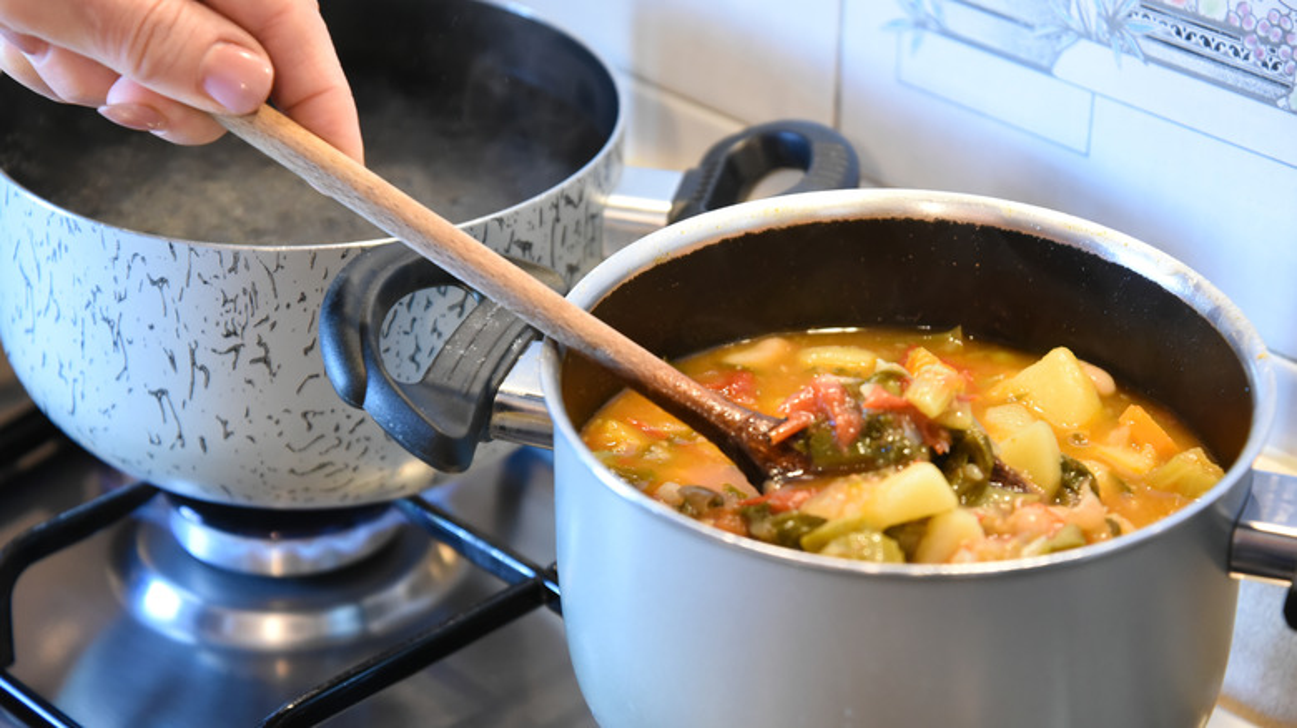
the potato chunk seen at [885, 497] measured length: 4 cm
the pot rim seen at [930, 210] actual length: 21 cm
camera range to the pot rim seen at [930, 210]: 64 cm
